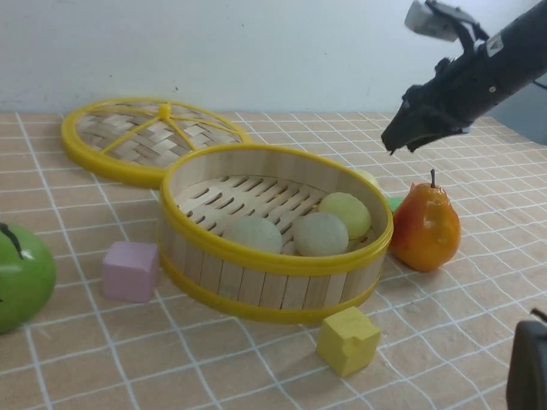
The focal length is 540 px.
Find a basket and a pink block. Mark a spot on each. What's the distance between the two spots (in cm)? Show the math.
Basket: at (229, 182), depth ≈ 58.7 cm
Pink block: at (130, 270), depth ≈ 41.9 cm
Difference in the image plane ≈ 8.9 cm
Depth difference = 58.7 - 41.9 = 16.8 cm
Distance = √(difference in the image plane² + depth difference²) = √(8.9² + 16.8²) = 19.0 cm
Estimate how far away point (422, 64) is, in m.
1.06
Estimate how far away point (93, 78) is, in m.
0.71
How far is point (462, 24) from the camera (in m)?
0.51
